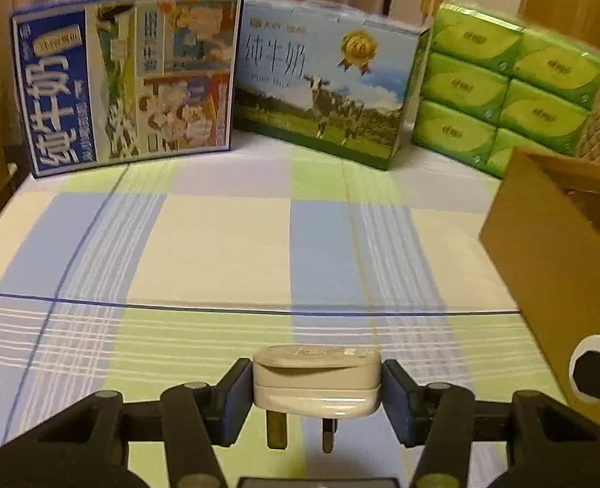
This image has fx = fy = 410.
How much distance separates the camera from the checked bed sheet @ 196,248? Report lengths in meters. Digits only.
=> 0.402
How much distance separates the camera from the box @ 576,248? Report lengths in meters. Digits only.
=> 0.293
How much distance separates the camera from the white plug adapter @ 316,379? Report lengths in meters. Digits only.
=> 0.131
How much distance separates the camera from the spot at 496,147? Report lengths in meters. Digits only.
=> 0.580
How much distance separates the camera from the spot at 67,23? Report lengths in meters. Digits only.
=> 0.360
How much distance separates the camera from the spot at 420,92? Report lengths in meters. Digits only.
=> 0.608
Depth to the spot at 123,203, please. Report lengths in meters. Digits only.
=> 0.446
